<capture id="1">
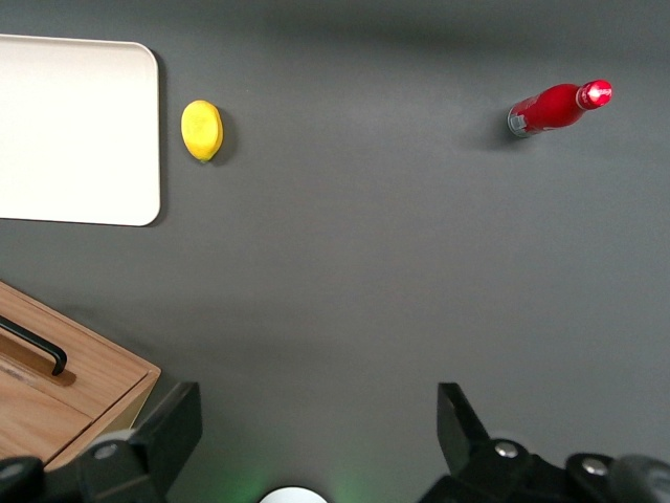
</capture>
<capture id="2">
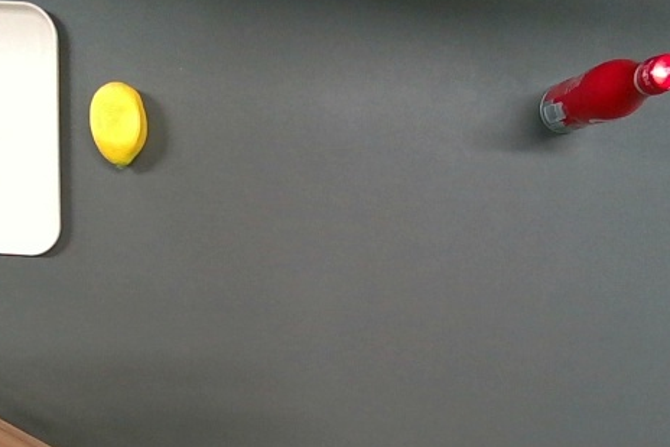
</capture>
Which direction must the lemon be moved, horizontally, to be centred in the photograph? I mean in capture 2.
right

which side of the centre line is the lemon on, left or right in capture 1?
left

